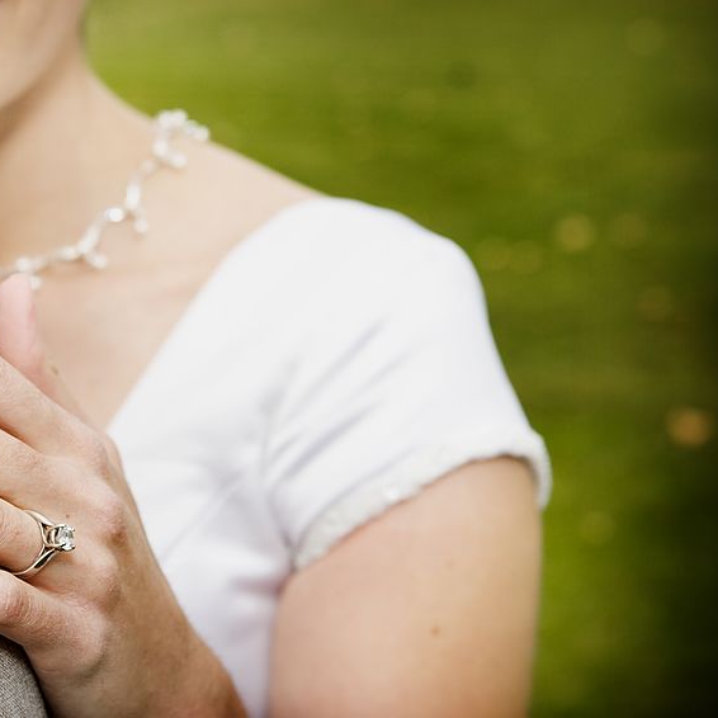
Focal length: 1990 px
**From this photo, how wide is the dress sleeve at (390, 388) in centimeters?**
11.8cm

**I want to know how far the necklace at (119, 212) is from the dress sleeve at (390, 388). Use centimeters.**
13.2cm

